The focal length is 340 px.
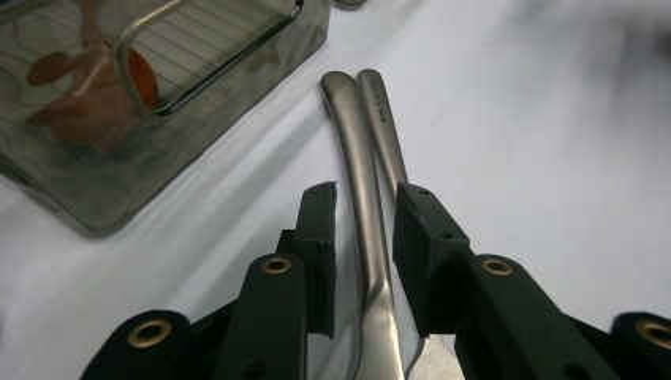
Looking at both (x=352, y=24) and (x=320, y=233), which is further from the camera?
(x=352, y=24)

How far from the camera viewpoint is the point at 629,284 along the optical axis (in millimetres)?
137

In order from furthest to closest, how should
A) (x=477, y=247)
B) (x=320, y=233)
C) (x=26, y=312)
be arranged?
(x=477, y=247)
(x=26, y=312)
(x=320, y=233)

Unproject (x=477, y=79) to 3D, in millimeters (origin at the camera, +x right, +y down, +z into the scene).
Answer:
(78, -61, 190)

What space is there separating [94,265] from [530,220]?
0.168 metres

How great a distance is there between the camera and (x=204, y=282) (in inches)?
4.56

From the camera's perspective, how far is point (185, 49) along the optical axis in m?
0.170

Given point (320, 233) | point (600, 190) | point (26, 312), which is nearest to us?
point (320, 233)

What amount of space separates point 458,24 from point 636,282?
0.167m

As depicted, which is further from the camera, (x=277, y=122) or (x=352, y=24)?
(x=352, y=24)

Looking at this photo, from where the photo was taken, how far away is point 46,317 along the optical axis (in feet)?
0.342

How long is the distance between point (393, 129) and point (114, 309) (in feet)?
0.416

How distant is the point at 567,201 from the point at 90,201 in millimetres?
186

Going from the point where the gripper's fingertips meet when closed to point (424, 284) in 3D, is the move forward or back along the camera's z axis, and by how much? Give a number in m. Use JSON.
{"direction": "back", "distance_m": 0.038}

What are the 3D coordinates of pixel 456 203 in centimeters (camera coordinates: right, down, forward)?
(5.1, 0.6, 14.6)

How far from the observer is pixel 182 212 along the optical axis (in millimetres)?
128

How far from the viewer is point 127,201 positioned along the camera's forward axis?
11.7 centimetres

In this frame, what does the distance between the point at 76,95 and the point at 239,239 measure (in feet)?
0.214

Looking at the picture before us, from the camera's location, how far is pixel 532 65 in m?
0.203

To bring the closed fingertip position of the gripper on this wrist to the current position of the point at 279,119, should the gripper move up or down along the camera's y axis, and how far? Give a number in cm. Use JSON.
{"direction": "up", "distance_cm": 4.0}

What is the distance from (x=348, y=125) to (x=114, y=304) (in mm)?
110

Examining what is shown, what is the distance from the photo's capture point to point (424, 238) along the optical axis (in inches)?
2.98

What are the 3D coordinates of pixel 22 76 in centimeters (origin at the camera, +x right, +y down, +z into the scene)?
(-6.5, -2.4, 7.1)

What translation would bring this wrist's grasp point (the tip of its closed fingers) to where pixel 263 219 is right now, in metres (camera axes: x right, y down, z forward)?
(-0.037, 0.004, 0.017)

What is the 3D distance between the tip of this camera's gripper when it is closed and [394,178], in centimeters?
3.7

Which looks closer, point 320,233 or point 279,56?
point 320,233

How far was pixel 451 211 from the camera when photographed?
5.65 inches
